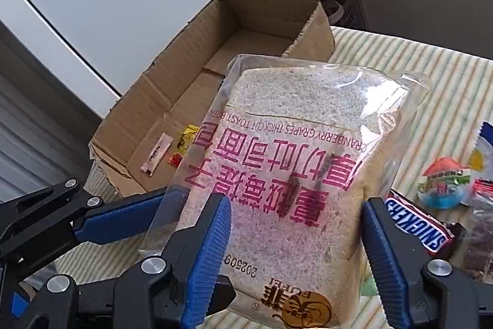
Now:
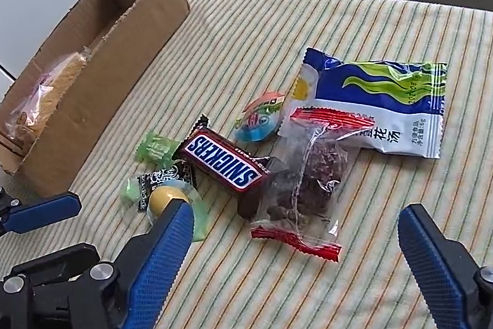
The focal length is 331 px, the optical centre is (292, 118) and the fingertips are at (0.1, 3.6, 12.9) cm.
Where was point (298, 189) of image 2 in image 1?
[492, 258]
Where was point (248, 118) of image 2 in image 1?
[436, 186]
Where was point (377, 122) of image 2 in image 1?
out of view
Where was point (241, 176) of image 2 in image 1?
[434, 241]
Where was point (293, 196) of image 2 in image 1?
[487, 263]
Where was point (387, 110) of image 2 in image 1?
out of view
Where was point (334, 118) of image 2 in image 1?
out of view
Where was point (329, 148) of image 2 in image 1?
out of view
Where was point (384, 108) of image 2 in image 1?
out of view
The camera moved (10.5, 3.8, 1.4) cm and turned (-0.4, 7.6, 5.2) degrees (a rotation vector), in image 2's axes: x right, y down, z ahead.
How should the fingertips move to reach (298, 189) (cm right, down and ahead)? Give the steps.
Same point in image 1: (492, 258)
Lens distortion: too large to triangulate
Estimated depth ≈ 16.6 cm
Right of the camera = (x - centre x) × depth / focal length = (298 - 292) × 16.6 / 331 = 0.3 cm
Down from the camera = (y - centre y) × depth / focal length = (189 - 118) × 16.6 / 331 = 3.6 cm
Offset = (right, down, depth) - fingertips = (0.3, 3.6, 16.6) - (0.1, 3.6, 12.9) = (0.2, 0.0, 3.7) cm
Is that point where the fingertips would close? no
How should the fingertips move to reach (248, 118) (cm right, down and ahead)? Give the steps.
Same point in image 1: (436, 186)
Lens distortion: too large to triangulate
Estimated depth ≈ 21.3 cm
Right of the camera = (x - centre x) × depth / focal length = (248 - 292) × 21.3 / 331 = -2.8 cm
Down from the camera = (y - centre y) × depth / focal length = (118 - 118) × 21.3 / 331 = 0.0 cm
Offset = (right, down, depth) - fingertips = (-2.8, 0.0, 21.3) - (0.1, 3.6, 12.9) = (-2.9, -3.6, 8.4) cm
Is that point where the fingertips would close? no
